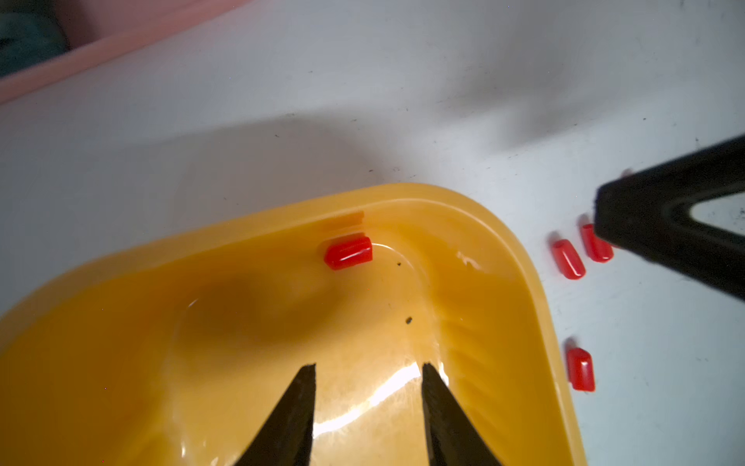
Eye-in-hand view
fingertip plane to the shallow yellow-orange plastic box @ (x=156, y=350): 1.6 cm
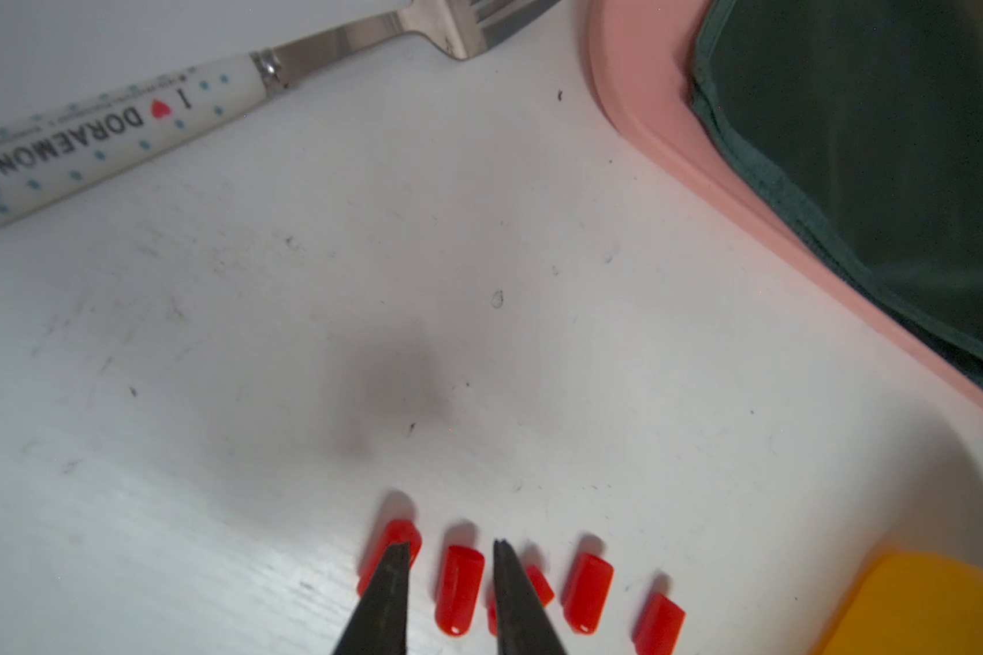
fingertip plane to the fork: 2.7 cm
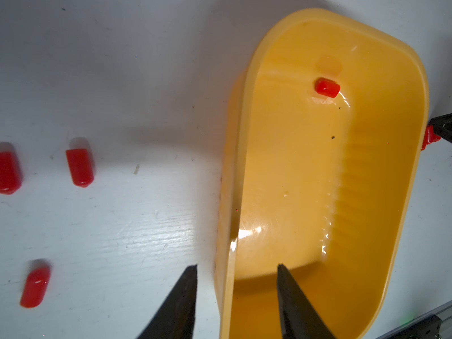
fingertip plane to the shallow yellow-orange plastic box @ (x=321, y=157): 12.0 cm
